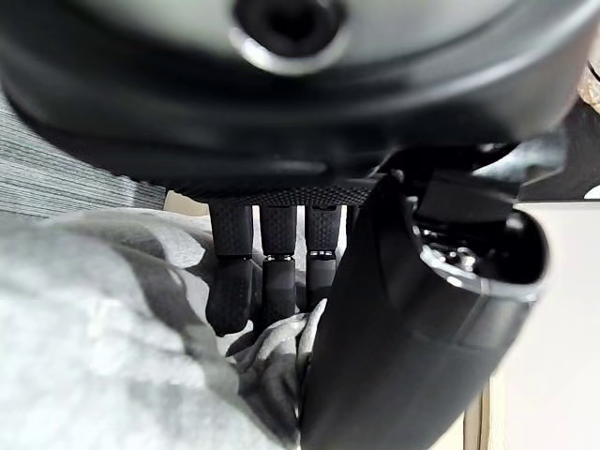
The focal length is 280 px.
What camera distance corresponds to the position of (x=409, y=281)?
58 millimetres

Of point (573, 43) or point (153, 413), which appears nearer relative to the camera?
point (573, 43)

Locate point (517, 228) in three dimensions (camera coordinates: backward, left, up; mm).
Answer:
(-63, -45, 2)

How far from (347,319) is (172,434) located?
0.050m

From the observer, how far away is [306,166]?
66mm

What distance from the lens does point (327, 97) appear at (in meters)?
0.049

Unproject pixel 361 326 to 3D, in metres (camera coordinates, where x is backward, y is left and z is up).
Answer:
(-0.069, -0.012, -0.022)

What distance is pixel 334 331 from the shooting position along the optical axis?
78 mm

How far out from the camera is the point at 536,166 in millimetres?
62

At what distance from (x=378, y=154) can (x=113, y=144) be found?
53mm

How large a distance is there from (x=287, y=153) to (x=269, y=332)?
0.071 m

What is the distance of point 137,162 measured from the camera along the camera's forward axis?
6.2 cm

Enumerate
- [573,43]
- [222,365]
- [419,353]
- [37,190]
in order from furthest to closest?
[37,190], [222,365], [419,353], [573,43]

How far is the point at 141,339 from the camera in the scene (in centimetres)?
8.0

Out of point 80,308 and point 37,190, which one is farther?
point 37,190

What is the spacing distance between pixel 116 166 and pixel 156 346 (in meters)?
0.050

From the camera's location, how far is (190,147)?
5.7 cm

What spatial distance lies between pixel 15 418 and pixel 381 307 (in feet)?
0.248

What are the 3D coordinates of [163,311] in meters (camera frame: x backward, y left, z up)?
(-0.089, 0.047, -0.024)

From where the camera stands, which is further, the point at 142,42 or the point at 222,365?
the point at 222,365

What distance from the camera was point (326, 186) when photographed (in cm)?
8.2

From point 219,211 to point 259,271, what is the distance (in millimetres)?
36

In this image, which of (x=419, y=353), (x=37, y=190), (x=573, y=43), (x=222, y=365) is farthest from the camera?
(x=37, y=190)
